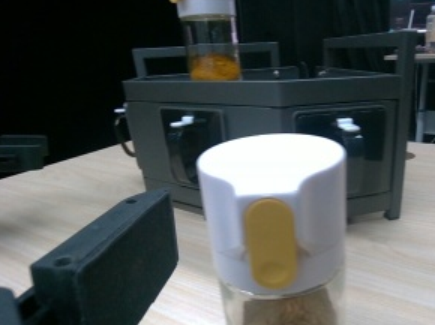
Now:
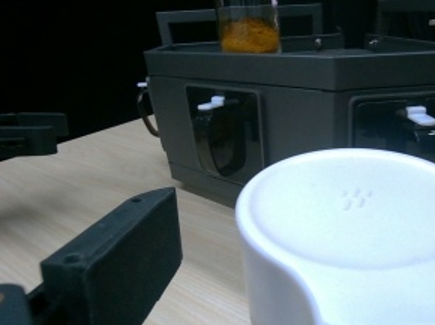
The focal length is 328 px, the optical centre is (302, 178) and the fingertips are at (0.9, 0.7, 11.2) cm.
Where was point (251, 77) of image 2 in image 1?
[214, 99]
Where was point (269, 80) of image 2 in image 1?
[229, 101]
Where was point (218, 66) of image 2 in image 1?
[187, 91]
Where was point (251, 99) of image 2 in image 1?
[215, 117]
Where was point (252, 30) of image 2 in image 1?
[217, 63]
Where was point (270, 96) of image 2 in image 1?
[231, 114]
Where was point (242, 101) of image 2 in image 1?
[208, 119]
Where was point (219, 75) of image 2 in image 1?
[188, 98]
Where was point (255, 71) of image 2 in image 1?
[218, 94]
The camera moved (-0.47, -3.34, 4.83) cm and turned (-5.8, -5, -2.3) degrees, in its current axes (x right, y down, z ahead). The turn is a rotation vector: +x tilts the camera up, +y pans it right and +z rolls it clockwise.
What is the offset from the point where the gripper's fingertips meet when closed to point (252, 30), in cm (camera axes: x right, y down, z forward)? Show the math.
In image 1: (217, 63)
Lens distortion: small
With the camera's turn undone = (217, 63) rotated by (5.8, 5, 2.3) degrees = (249, 24)
Shift in y = 24 - 30 = -6 px, too small to triangulate
Depth by eye: about 30.4 cm
Right of the camera = (x - centre x) * depth / focal length = (252 - 302) * 30.4 / 328 = -4.6 cm
Down from the camera = (y - centre y) * depth / focal length = (30 - 178) * 30.4 / 328 = -13.7 cm
From the fingertips = (right, down, depth) - fingertips = (-4.6, -13.7, 30.4) - (0.9, 0.7, 11.2) = (-5.5, -14.4, 19.2) cm
Would closing now pinch that exact spot? no
